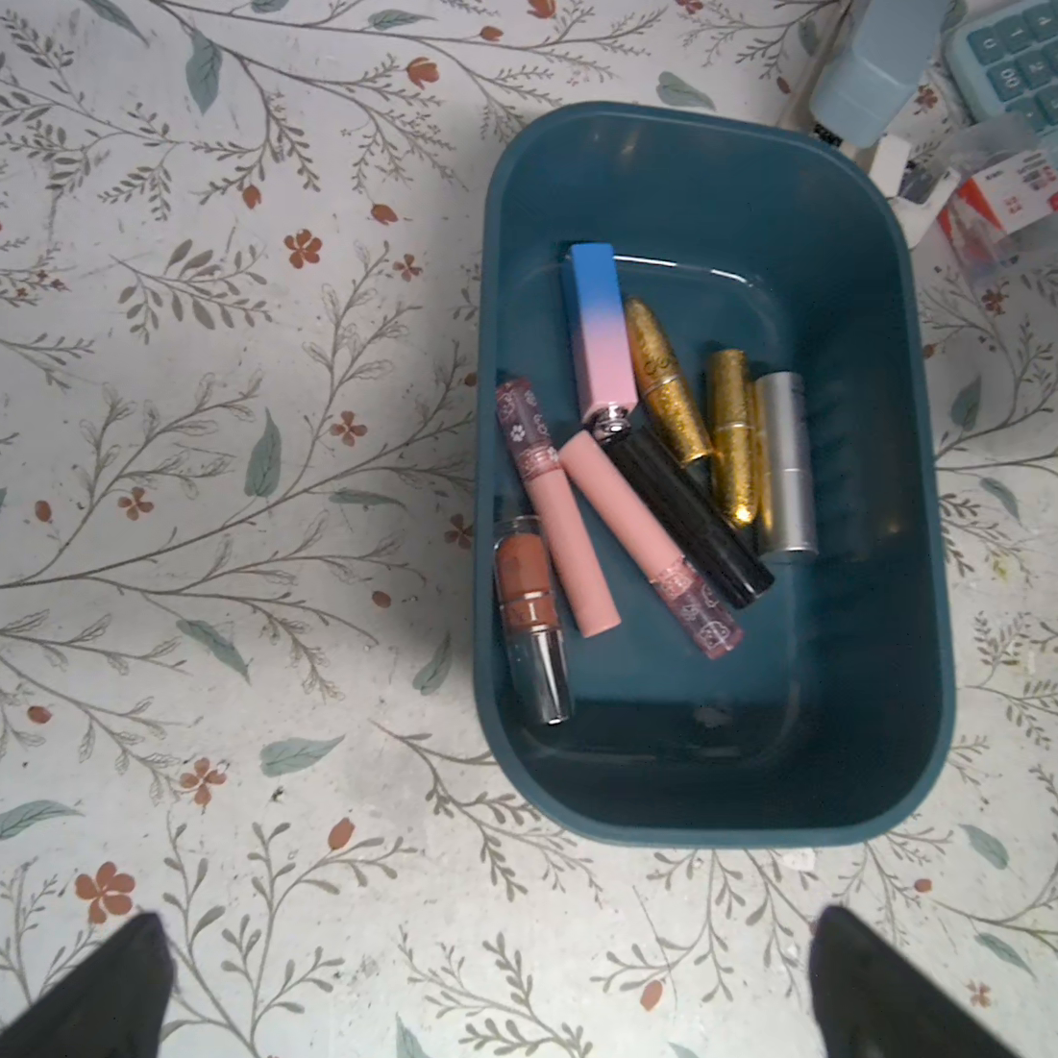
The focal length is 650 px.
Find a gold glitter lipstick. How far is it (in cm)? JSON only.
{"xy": [654, 362], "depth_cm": 27.6}
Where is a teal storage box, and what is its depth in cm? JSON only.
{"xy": [783, 742], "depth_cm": 27.0}
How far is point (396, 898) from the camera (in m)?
0.242
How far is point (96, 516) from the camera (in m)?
0.250
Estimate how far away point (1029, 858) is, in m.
0.281
